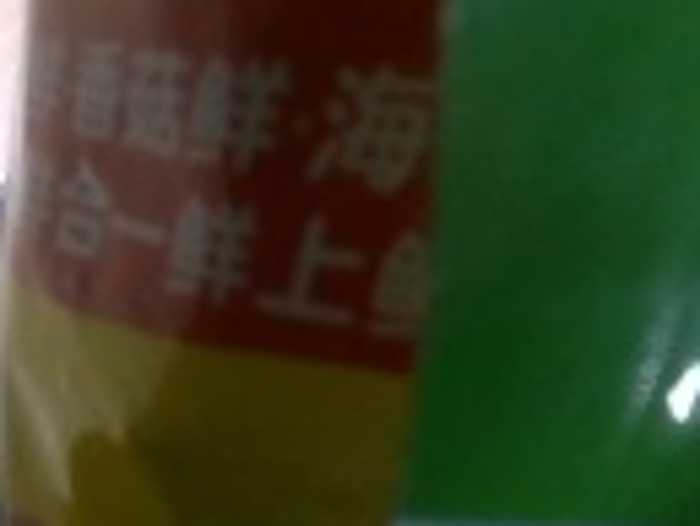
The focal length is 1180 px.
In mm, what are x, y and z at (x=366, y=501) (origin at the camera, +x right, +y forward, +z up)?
(1, 58, -12)

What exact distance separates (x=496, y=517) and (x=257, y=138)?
22 millimetres

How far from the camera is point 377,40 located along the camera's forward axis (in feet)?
0.18

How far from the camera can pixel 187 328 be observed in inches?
2.35

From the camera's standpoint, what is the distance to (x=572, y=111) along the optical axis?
0.185 feet

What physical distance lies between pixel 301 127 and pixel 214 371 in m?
0.01

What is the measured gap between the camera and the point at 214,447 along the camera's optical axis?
0.196 ft

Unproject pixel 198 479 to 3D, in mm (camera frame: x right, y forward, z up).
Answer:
(-8, 60, -11)

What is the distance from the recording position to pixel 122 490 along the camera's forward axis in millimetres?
63

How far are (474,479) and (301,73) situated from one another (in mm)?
21

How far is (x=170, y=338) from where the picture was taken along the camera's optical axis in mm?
60

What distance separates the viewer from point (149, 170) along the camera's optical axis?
0.06 m

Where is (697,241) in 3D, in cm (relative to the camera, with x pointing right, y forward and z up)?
(1.6, 5.9, 0.1)

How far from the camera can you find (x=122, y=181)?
62 millimetres

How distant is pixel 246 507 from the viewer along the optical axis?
59 mm
